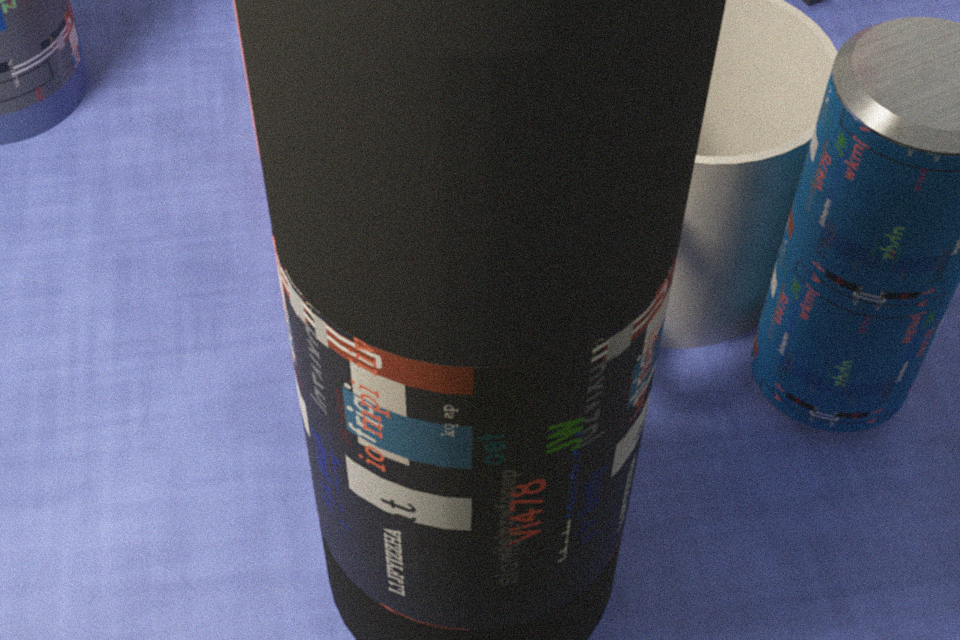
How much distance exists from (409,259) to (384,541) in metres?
0.108

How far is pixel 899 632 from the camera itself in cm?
38.9

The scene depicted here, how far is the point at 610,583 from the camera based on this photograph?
0.380 m

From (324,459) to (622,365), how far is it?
81mm

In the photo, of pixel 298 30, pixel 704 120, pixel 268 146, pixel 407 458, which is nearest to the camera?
pixel 298 30

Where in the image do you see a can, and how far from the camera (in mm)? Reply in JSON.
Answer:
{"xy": [868, 233], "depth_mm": 359}

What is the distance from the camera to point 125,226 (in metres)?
0.487

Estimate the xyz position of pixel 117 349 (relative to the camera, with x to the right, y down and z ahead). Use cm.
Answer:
(-12.4, 1.0, 45.1)

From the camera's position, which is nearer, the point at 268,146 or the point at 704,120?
the point at 268,146

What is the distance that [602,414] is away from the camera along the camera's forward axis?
284mm

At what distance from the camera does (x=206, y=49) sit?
0.551m

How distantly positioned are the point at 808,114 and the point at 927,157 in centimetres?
11.1

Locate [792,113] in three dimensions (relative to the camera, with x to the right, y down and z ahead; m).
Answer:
(0.107, -0.071, 0.451)

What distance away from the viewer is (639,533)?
0.409 metres

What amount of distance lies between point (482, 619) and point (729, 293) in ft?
0.499

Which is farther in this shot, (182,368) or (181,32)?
(181,32)

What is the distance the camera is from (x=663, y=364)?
45.0 centimetres

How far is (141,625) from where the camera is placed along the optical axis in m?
0.387
